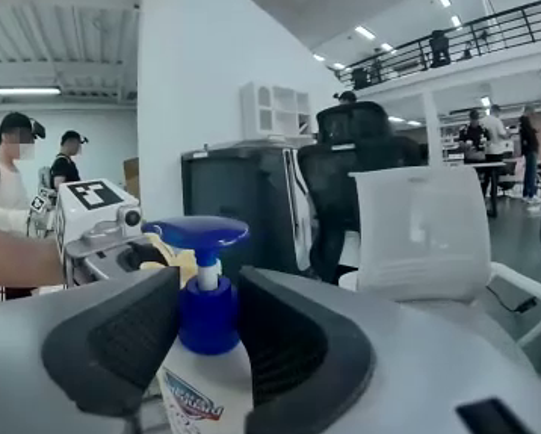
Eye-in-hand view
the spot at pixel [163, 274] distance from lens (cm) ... 10
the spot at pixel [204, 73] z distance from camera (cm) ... 201
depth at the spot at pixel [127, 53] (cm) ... 210
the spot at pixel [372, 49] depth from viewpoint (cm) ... 486
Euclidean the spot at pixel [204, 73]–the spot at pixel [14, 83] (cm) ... 296
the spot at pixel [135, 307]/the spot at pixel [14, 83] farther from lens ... spot at pixel [14, 83]
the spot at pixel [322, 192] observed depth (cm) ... 105
